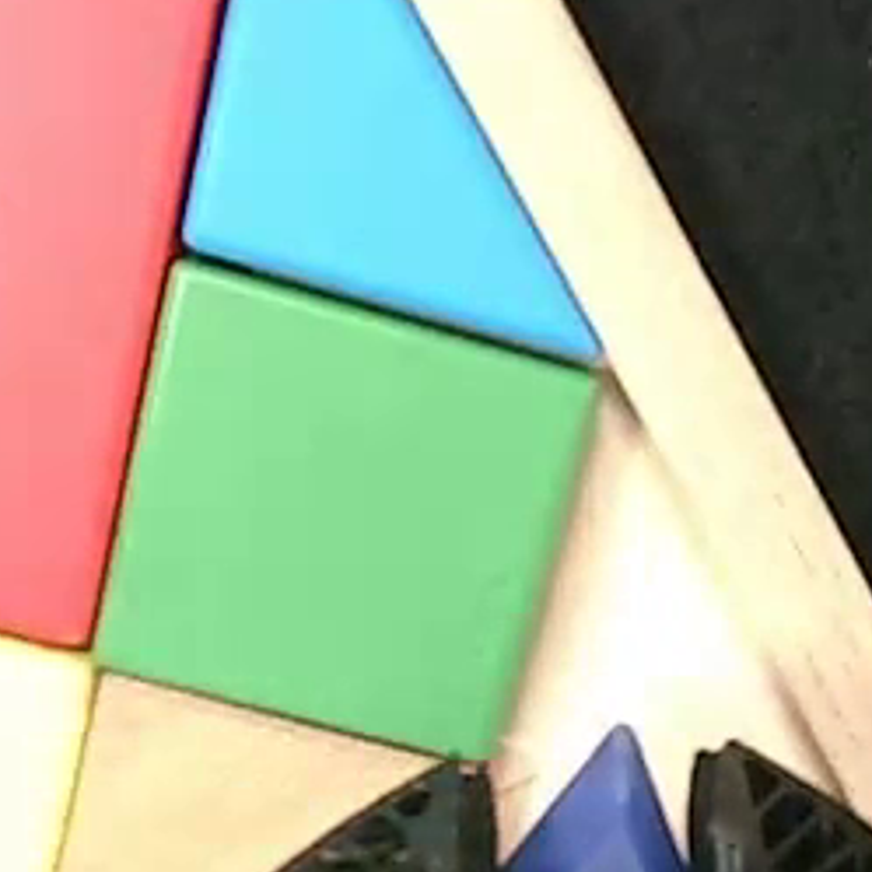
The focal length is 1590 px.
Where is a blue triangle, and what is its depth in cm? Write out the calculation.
Pixel: (344, 173)
Opposite edges: (186, 213), (443, 70)
Span in pixels = sqrt((443 - 186)^2 + (213 - 70)^2) = 294 px
True span: about 2.4 cm
Distance from the camera = focal length * true span / span in pixels = 1590 * 2.4 / 294 = 13.0 cm
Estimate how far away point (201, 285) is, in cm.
13.3
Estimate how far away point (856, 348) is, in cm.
14.1
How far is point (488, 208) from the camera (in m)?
0.133
